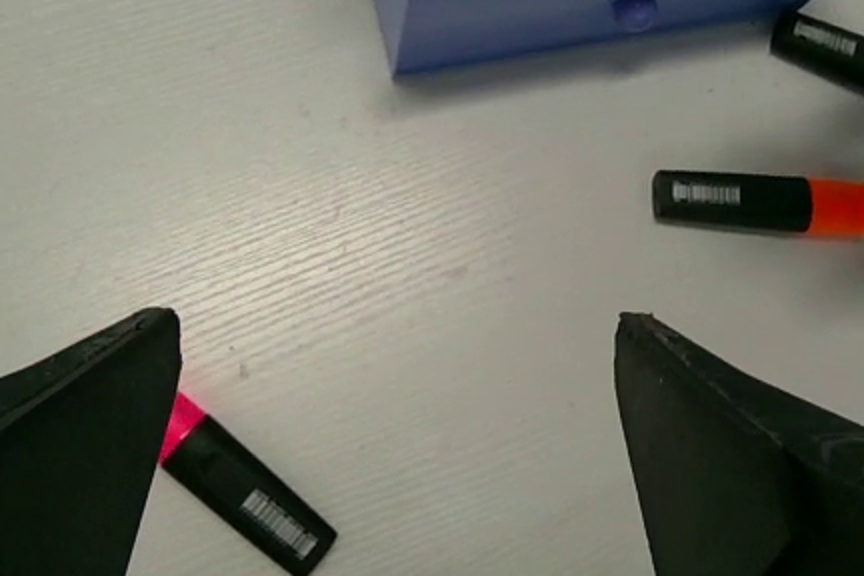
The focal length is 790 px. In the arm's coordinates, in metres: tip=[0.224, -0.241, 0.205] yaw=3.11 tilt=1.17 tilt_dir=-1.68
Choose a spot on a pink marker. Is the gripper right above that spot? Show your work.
Pink marker: at (241, 491)
Where the gripper would land: (331, 405)
Error right in the image ≈ -0.035 m
Error up in the image ≈ -0.034 m
Image right, in the arm's axes = (cos(yaw), sin(yaw)) = (cos(3.11), sin(3.11)) = (-1.000, 0.032)
Image up, in the arm's axes = (-sin(yaw), cos(yaw)) = (-0.032, -1.000)
Move = error right × image right + error up × image up = -0.035 × (-1.000, 0.032) + (-0.034) × (-0.032, -1.000) = (0.036, 0.033) m
Goal = tip + move = (0.224, -0.241) + (0.036, 0.033) = (0.260, -0.208) m
Length of the move = √(0.036² + 0.033²) = 0.049 m
Lined up (within 0.02 m)? 0.049 ≥ 0.02, so no
